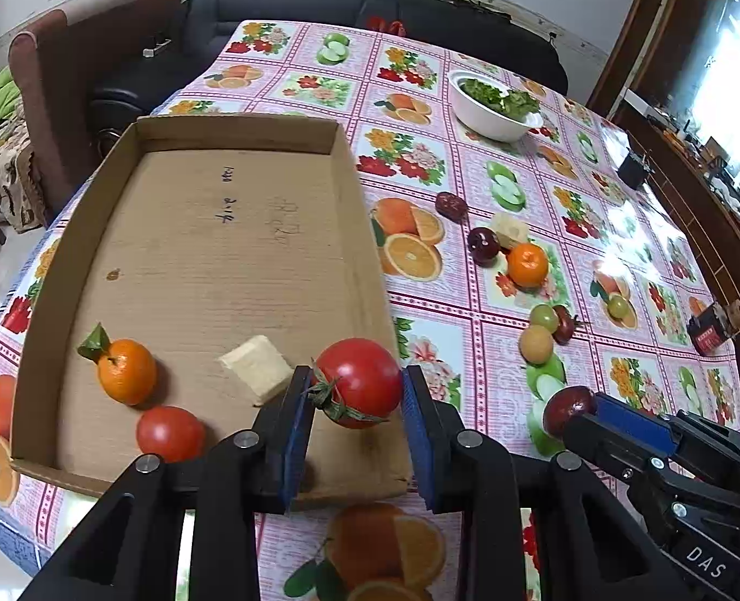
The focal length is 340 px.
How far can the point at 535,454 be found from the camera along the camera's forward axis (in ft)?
0.615

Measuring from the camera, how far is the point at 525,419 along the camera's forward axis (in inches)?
7.96

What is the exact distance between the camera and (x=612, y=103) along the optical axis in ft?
3.780

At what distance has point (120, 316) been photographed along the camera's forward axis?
17.0cm

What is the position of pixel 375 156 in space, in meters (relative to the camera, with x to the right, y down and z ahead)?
(0.006, -0.148, 0.324)

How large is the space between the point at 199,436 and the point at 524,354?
212 mm

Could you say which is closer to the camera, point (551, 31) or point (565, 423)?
point (565, 423)

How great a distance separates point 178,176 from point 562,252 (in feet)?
1.251

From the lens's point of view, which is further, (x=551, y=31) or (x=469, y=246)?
(x=551, y=31)

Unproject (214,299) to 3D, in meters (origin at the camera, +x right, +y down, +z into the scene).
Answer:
(-0.097, 0.000, 0.194)

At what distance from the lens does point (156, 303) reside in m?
0.182

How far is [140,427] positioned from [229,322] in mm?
85

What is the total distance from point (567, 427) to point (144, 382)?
0.203m

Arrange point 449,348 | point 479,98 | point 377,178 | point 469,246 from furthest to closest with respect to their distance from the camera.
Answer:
point 479,98 > point 377,178 > point 469,246 > point 449,348

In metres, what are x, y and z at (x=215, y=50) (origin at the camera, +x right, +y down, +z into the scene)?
(-0.658, -1.078, 1.039)

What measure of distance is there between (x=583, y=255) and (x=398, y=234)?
8.75 inches

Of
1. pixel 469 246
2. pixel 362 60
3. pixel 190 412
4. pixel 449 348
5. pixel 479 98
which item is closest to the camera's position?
pixel 190 412

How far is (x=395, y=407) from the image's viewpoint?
0.113m

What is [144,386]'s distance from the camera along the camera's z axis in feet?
0.455

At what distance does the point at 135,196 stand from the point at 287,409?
0.809ft

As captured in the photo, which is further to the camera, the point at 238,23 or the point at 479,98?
the point at 238,23

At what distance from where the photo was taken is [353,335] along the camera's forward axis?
0.206m

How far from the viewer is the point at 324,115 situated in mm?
350
